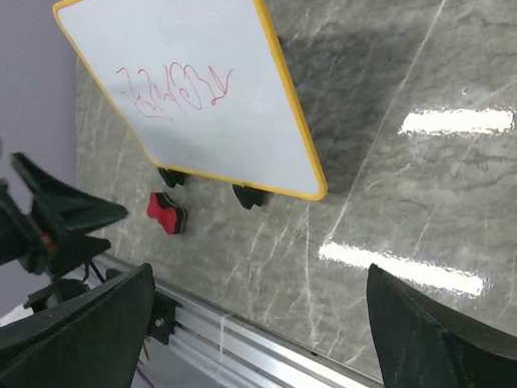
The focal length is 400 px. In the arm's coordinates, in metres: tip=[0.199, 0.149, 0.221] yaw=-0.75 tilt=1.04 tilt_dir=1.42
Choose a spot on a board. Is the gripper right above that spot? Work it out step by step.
Board: pixel (185, 60)
Going straight down, the gripper lands at: (460, 231)
Offset right in the image ≈ -0.188 m
Offset up in the image ≈ 0.142 m
Image right, in the arm's axes = (cos(yaw), sin(yaw)) = (cos(-0.75), sin(-0.75)) = (0.732, -0.682)
Image up, in the arm's axes = (-sin(yaw), cos(yaw)) = (0.682, 0.732)
Move = offset right × image right + offset up × image up = -0.188 × (0.732, -0.682) + 0.142 × (0.682, 0.732) = (-0.041, 0.232) m
New position = tip + move = (0.199, 0.149) + (-0.041, 0.232) = (0.158, 0.381) m
Length of the move = √((-0.041)² + 0.232²) = 0.236 m
Lined up (within 0.02 m)? 0.236 ≥ 0.02, so no
